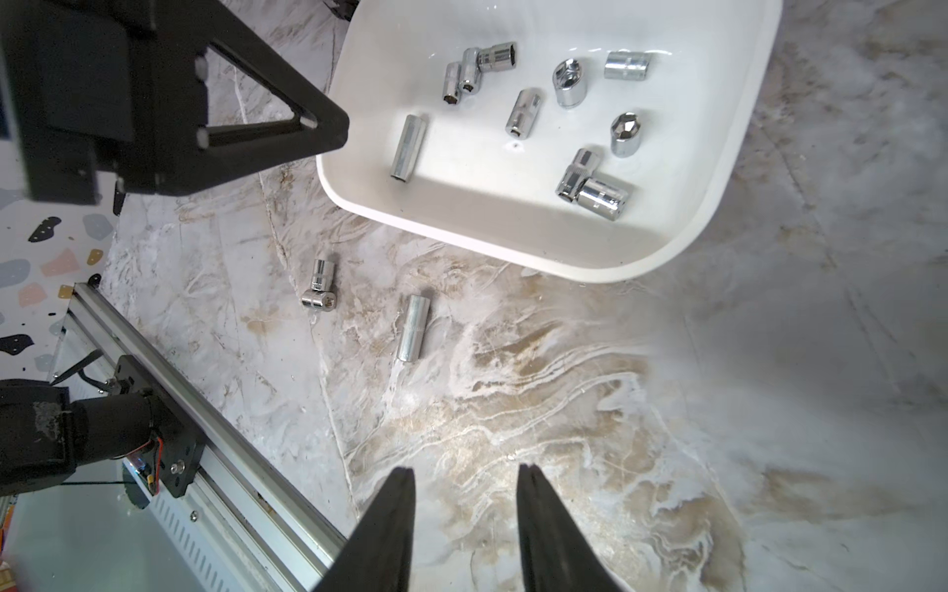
On which side of the gripper does the paired short sockets near 319,292 appear in the picture, right or left? -> left
What displacement of the paired short sockets near 319,292, in camera-frame left/right, up/down and forward/back, would make it coincide with the long socket near 414,328? (Unit: mm) Positive means right and up and forward. -> [91, -27, -33]
